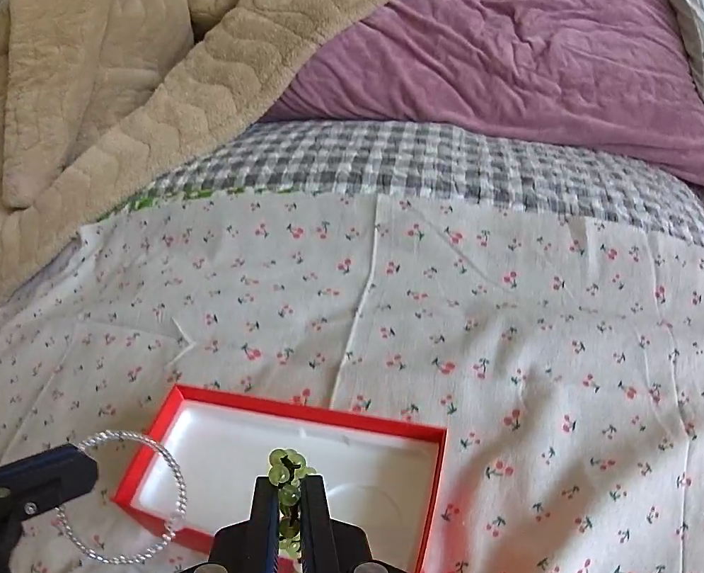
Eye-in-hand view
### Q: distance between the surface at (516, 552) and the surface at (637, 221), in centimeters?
around 36.1 centimeters

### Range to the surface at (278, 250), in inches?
around 17.2 inches

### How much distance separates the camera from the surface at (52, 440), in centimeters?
around 29.3 centimeters

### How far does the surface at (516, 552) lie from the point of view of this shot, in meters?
around 0.209 meters

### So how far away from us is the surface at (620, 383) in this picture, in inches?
around 11.5 inches

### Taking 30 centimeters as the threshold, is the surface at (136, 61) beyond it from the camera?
yes

